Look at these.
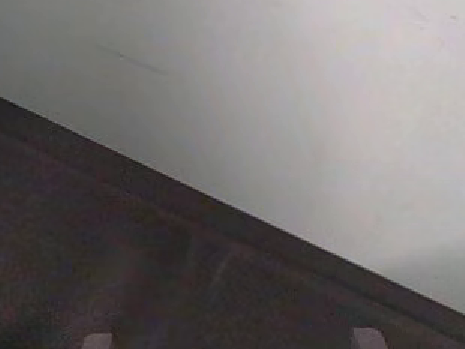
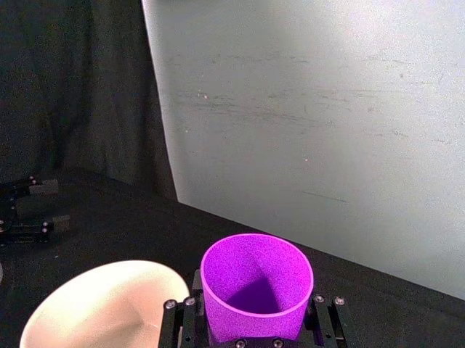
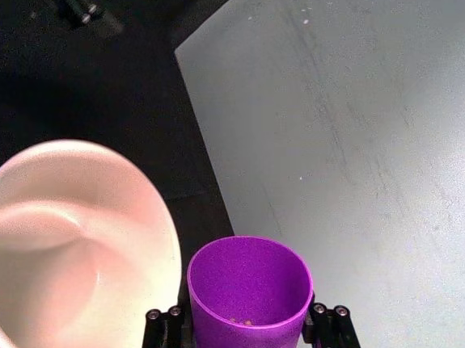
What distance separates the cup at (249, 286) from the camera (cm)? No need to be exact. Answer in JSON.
{"estimate_cm": 16}

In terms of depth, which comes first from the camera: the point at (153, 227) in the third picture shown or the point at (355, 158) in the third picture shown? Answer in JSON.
{"estimate": "point at (153, 227) in the third picture shown"}

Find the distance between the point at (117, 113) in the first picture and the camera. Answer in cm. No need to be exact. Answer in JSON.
{"estimate_cm": 77}

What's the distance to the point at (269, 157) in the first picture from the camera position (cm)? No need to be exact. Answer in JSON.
{"estimate_cm": 74}

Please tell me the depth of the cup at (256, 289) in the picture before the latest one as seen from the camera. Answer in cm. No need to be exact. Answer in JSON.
{"estimate_cm": 16}

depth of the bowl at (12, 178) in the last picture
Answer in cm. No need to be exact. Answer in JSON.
{"estimate_cm": 17}

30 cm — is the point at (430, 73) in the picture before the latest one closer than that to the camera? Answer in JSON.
{"estimate": false}

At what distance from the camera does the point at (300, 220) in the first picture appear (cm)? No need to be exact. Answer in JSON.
{"estimate_cm": 77}

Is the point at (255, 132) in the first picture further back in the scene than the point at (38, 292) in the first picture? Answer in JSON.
{"estimate": true}

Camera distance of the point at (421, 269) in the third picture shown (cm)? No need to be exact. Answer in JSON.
{"estimate_cm": 62}

